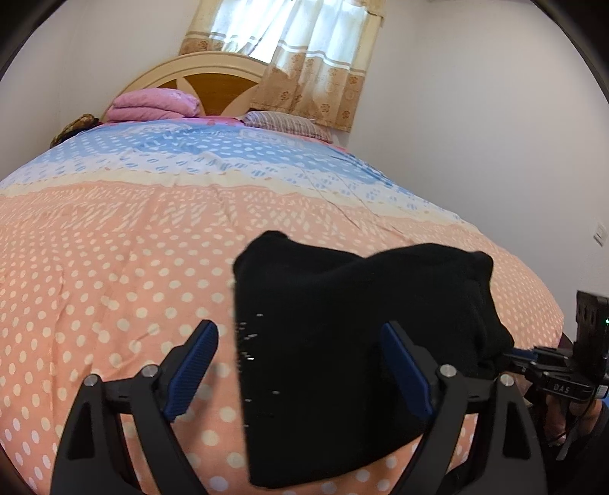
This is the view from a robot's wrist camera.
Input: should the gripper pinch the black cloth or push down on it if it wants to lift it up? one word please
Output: pinch
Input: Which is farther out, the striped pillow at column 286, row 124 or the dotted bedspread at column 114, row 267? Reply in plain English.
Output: The striped pillow is deeper.
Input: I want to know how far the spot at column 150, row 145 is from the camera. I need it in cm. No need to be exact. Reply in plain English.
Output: That's 53cm.
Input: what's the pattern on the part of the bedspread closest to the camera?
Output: white polka dots on peachy pink
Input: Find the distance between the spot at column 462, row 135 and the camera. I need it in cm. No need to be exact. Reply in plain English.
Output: 116cm.
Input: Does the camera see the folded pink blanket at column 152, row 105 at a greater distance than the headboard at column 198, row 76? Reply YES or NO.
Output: NO
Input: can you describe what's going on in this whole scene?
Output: it's a bedroom with a big bed, and a piece of black fabric is lying near the front of it with gripper fingers on either side. at the far end there's a curved headboard, some bedding and a window with curtains. the walls around it are plain and pale.
